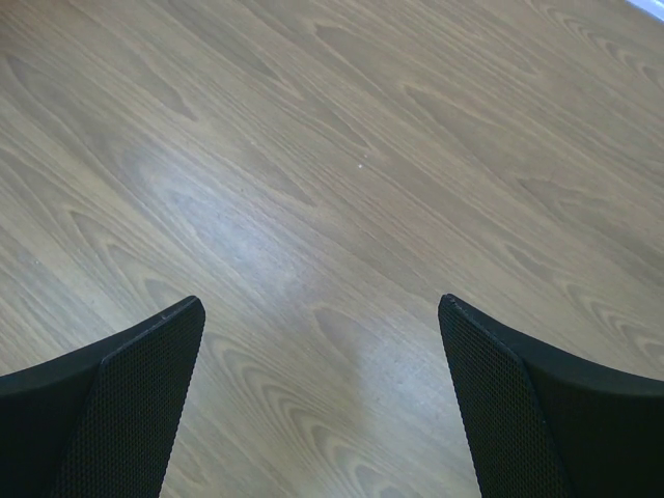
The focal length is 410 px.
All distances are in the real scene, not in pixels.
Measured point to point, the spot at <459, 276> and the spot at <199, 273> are 20.9 cm apart.
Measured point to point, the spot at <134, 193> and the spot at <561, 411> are 35.3 cm apart.
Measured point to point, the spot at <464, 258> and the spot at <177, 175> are 25.2 cm apart.
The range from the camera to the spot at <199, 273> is 32.6 cm.
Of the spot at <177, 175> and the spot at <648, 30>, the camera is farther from the spot at <648, 30>.
